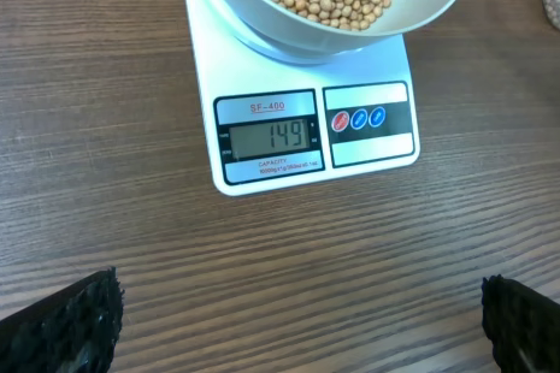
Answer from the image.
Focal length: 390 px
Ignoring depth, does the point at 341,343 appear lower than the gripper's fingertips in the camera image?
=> Yes.
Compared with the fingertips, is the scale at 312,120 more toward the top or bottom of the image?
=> The scale at 312,120 is nearer the top of the image than the fingertips.
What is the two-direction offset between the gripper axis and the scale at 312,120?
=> It's 0.1 centimeters right and 2.2 centimeters down.
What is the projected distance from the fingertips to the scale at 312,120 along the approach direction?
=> The scale at 312,120: 17.6 centimeters.
